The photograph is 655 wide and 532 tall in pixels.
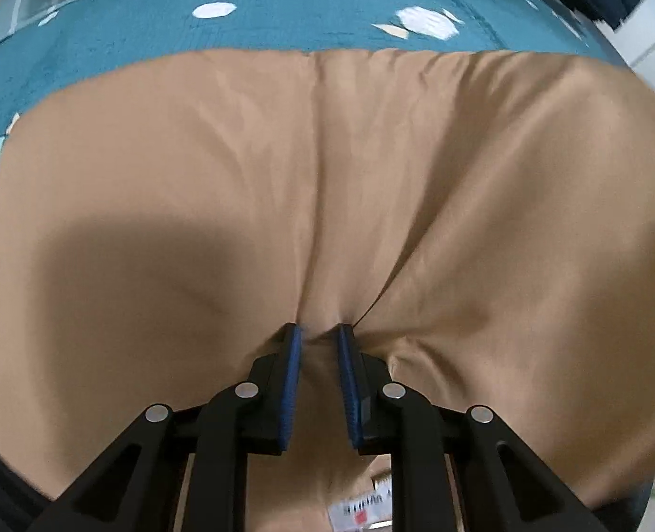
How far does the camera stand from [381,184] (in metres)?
0.14

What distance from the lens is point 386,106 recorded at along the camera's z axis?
148mm

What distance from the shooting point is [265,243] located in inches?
4.81

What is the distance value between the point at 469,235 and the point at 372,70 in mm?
117

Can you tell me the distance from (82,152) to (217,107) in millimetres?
82

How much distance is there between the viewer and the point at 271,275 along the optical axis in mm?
122

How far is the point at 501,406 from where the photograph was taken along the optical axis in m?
0.12

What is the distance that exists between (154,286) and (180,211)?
0.114 feet

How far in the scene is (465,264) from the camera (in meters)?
0.13

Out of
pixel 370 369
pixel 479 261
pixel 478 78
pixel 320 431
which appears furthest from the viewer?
pixel 478 78

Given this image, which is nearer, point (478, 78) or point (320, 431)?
point (320, 431)

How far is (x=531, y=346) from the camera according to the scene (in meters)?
0.13

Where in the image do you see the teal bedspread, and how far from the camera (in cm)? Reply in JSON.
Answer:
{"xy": [293, 16], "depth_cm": 18.6}

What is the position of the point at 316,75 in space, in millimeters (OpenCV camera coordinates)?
(-5, -114, 148)

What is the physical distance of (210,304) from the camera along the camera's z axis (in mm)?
115

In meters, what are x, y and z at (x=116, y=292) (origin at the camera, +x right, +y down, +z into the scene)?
(-0.095, 0.012, 0.107)

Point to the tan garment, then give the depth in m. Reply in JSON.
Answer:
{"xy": [269, 172], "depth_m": 0.129}

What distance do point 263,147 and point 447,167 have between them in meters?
0.10
